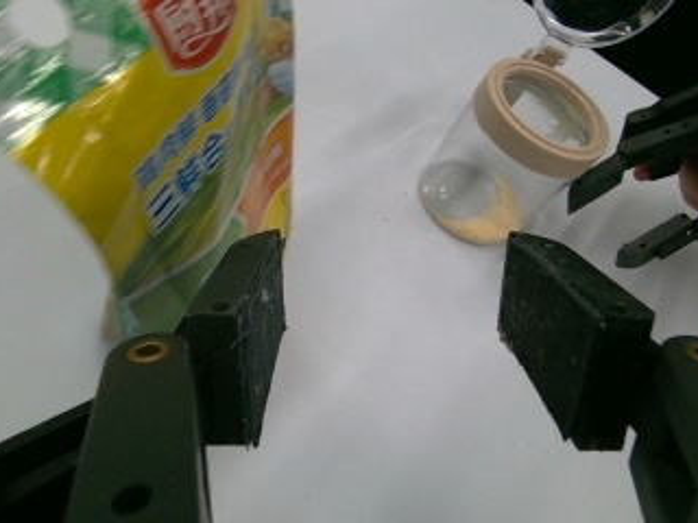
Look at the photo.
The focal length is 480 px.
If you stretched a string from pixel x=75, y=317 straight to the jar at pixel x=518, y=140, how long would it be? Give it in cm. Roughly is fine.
24 centimetres
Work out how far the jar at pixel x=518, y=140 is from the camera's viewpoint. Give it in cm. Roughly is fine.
25 centimetres
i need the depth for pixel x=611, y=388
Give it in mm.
74 millimetres
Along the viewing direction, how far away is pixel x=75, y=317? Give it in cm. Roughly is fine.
22 centimetres
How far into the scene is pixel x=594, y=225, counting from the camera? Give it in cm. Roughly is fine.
38 centimetres
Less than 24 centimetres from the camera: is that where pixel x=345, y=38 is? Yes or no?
No
